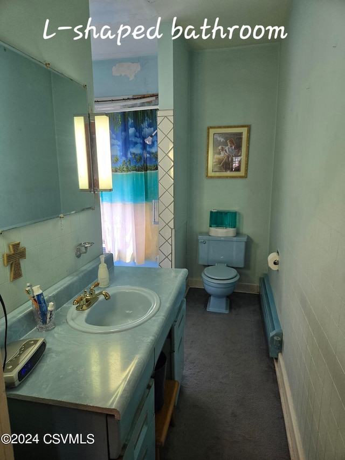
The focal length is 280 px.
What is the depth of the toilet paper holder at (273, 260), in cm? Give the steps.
Opposite edges: (274, 252), (274, 270)
True size across the line of sight ≈ 15.0 cm
Size in the image = 270 − 252 = 18 px
Depth = focal length × true size / size in the image = 280 × 15.0 / 18 = 233.3 cm
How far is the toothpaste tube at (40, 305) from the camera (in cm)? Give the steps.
Opposite edges: (36, 285), (46, 324)
True size across the line of sight ≈ 16.1 cm
Size in the image = √((46 − 36)² + (324 − 285)²) = 40 px
Depth = focal length × true size / size in the image = 280 × 16.1 / 40 = 112.7 cm
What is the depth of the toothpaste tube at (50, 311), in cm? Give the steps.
Opposite edges: (51, 301), (49, 322)
True size across the line of sight ≈ 8.7 cm
Size in the image = √((51 − 49)² + (322 − 301)²) = 21 px
Depth = focal length × true size / size in the image = 280 × 8.7 / 21 = 116.0 cm
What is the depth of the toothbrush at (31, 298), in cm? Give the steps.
Opposite edges: (26, 287), (37, 309)
True size across the line of sight ≈ 9.9 cm
Size in the image = √((37 − 26)² + (309 − 287)²) = 25 px
Depth = focal length × true size / size in the image = 280 × 9.9 / 25 = 110.9 cm
